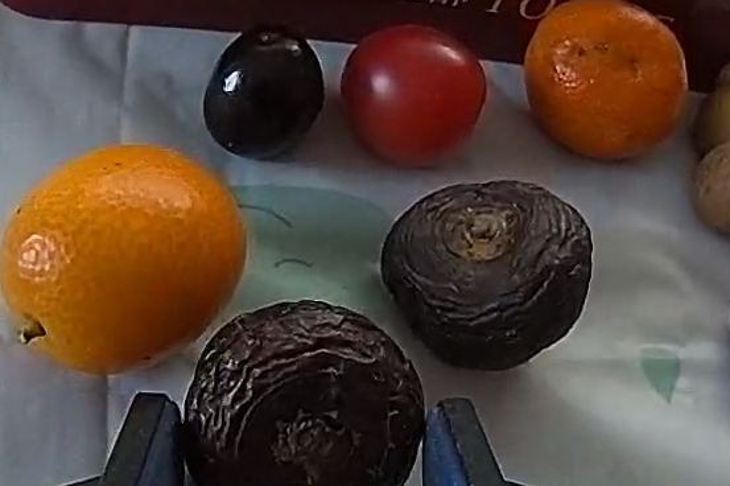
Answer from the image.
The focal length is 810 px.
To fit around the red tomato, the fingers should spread 1.2 in.
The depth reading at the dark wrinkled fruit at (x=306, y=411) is 4.3 in.
